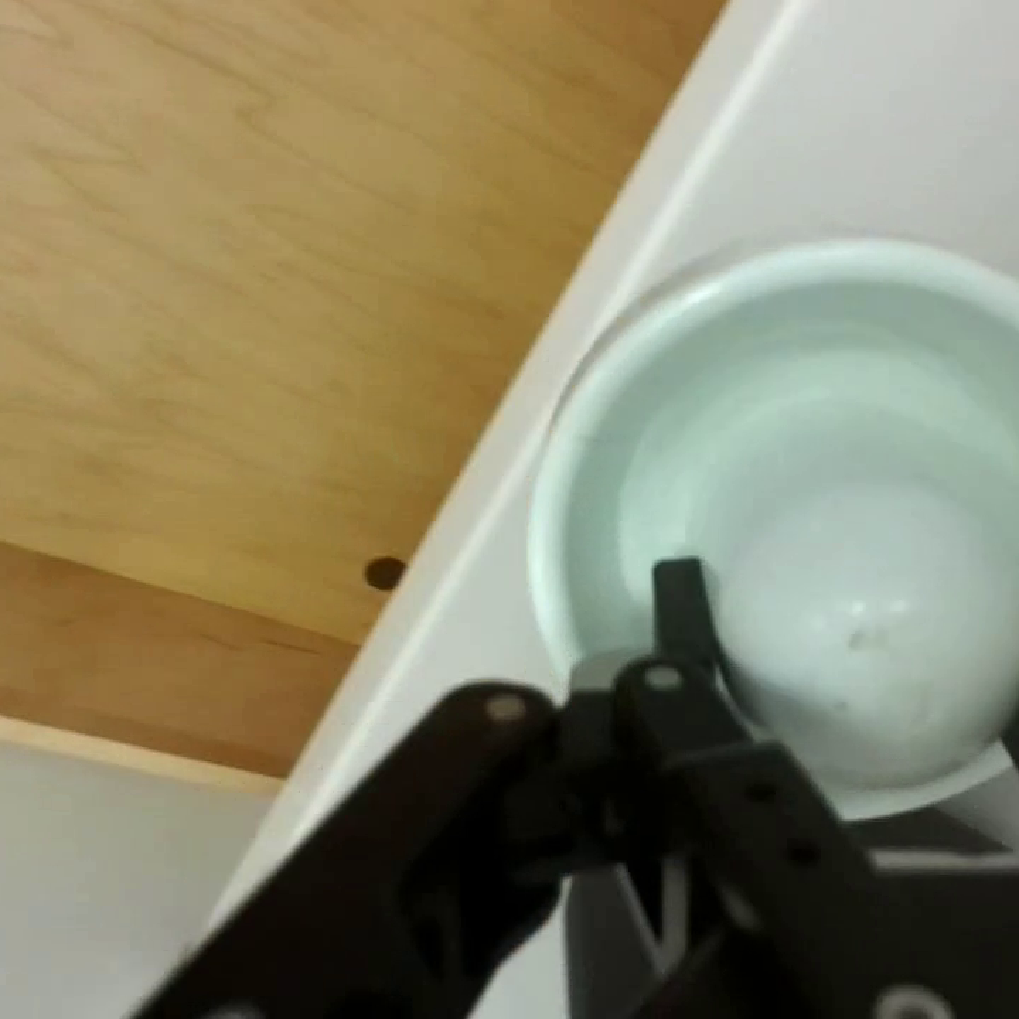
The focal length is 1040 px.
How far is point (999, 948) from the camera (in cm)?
8.5
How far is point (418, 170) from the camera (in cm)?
37.6
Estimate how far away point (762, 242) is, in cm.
16.0
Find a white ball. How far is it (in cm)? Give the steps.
Pixel: (872, 650)
Opposite edges: (765, 519), (995, 737)
Size in pixels = sqrt((995 - 765)**2 + (737 - 519)**2) = 317 px
Physical size ~ 4.2 cm
Distance = focal length * physical size / size in pixels = 1040 * 4.2 / 317 = 13.8 cm
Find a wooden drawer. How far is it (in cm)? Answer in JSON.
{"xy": [159, 285], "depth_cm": 38.2}
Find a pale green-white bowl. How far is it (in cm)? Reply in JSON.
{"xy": [580, 455], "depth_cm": 16.2}
